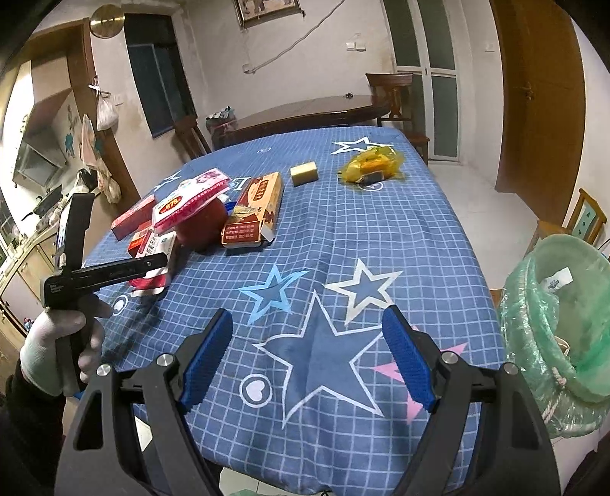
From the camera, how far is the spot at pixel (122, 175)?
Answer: Approximately 118.8cm.
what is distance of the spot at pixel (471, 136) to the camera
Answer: The depth is 173.9cm.
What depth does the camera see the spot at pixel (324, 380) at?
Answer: I'd estimate 14.9cm.
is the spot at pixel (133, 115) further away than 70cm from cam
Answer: Yes
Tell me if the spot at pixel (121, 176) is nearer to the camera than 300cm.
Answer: Yes
